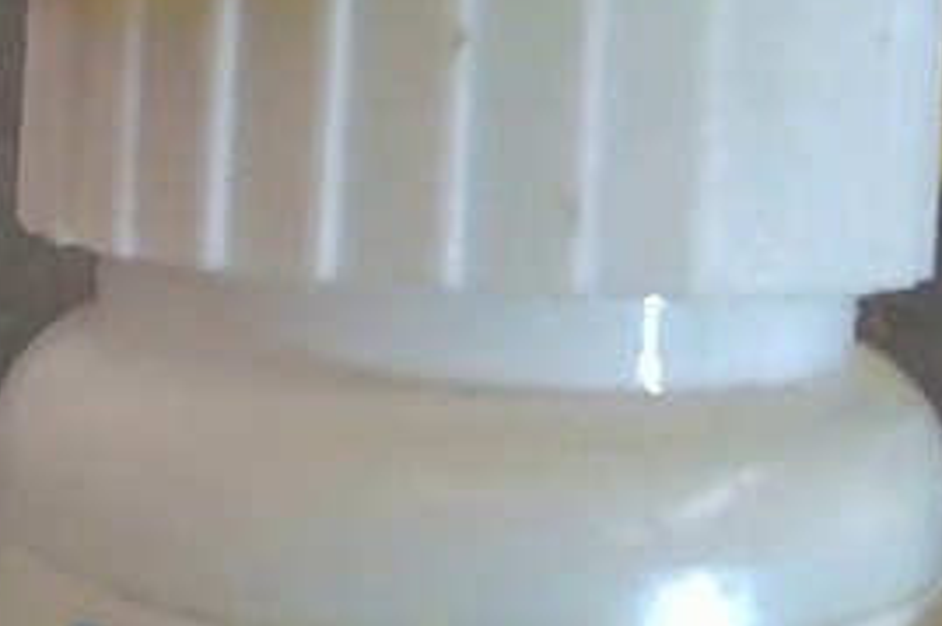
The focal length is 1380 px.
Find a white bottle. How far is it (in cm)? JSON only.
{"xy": [474, 512], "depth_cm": 5.2}
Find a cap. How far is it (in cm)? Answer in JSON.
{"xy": [544, 75], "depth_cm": 5.3}
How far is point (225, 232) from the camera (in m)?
0.06
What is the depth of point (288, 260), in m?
0.06
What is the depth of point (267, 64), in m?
0.06
